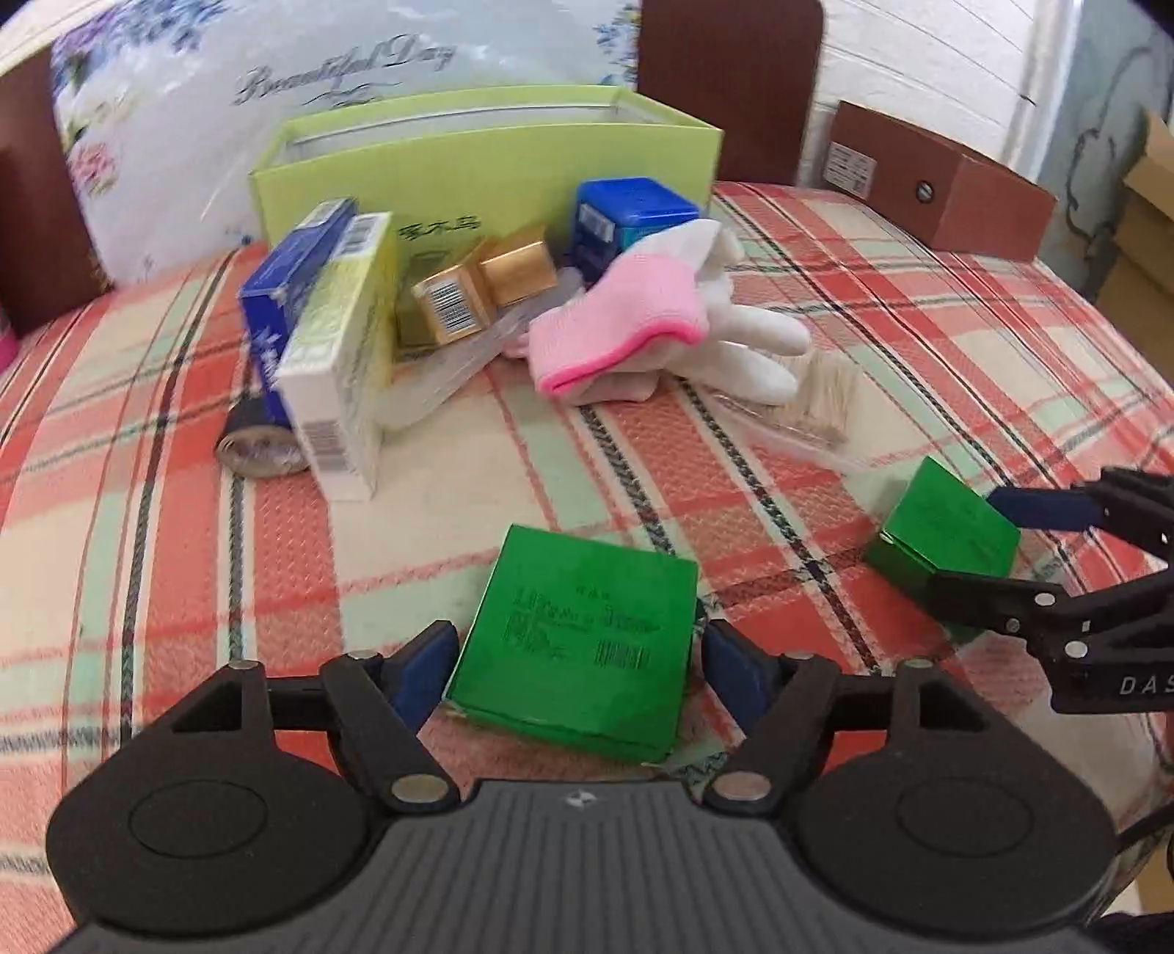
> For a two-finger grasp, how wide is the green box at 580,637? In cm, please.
~6 centimeters
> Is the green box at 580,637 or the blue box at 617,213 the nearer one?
The green box
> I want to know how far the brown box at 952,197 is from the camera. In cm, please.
~36 centimeters
